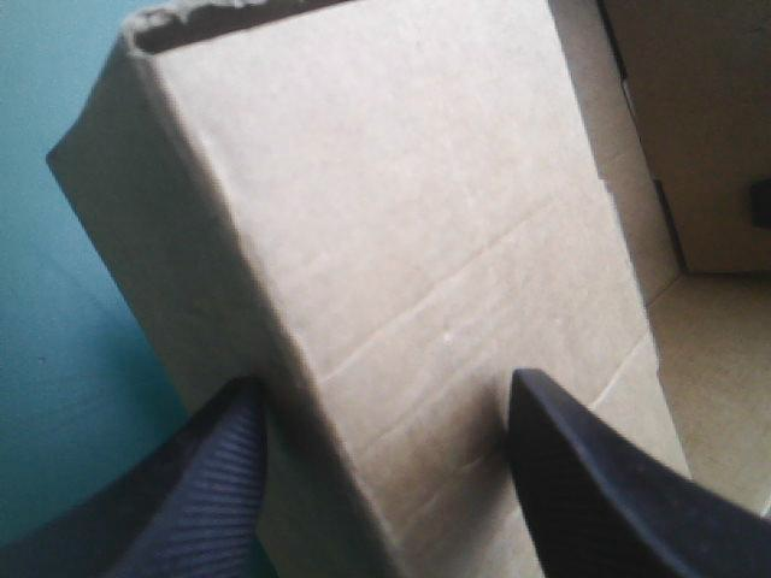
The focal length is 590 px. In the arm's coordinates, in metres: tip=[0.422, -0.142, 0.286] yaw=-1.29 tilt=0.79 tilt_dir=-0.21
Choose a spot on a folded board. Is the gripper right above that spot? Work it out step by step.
Folded board: pixel (396, 242)
Spot straight below the gripper: (389, 415)
Error right in the image ≈ -0.004 m
Error up in the image ≈ 0.032 m
Image right, in the arm's axes = (cos(yaw), sin(yaw)) = (cos(-1.29), sin(-1.29)) = (0.277, -0.961)
Image up, in the arm's axes = (-sin(yaw), cos(yaw)) = (0.961, 0.277)
Move = error right × image right + error up × image up = -0.004 × (0.277, -0.961) + 0.032 × (0.961, 0.277) = (0.030, 0.013) m
New position = tip + move = (0.422, -0.142) + (0.030, 0.013) = (0.452, -0.129) m
Length of the move = √(0.030² + 0.013²) = 0.033 m
Lined up (within 0.02 m)? 0.033 ≥ 0.02, so no
